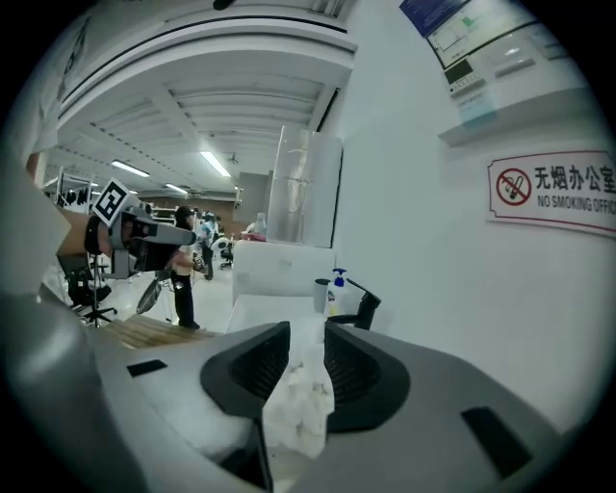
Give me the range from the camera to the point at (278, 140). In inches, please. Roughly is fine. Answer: 82 in or so.
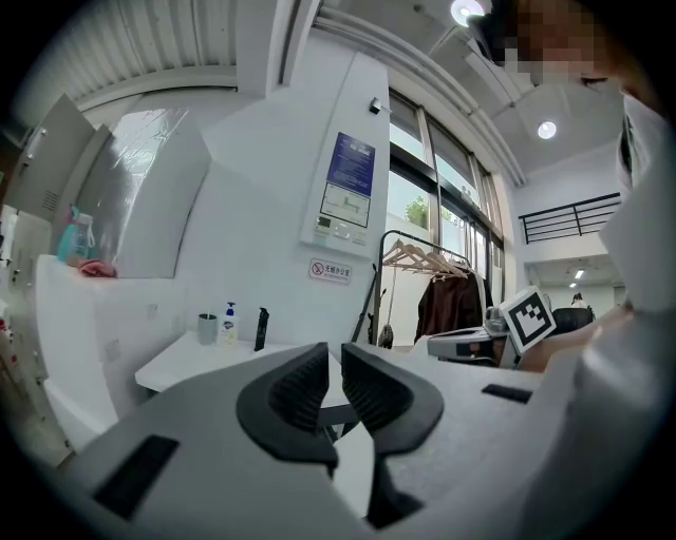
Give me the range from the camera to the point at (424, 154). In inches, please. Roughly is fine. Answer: 76 in or so.
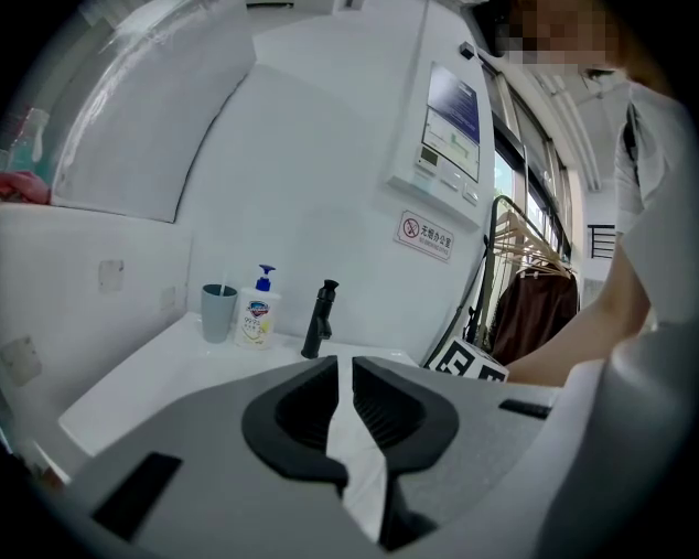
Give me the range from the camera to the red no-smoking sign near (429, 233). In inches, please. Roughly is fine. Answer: 22 in or so.
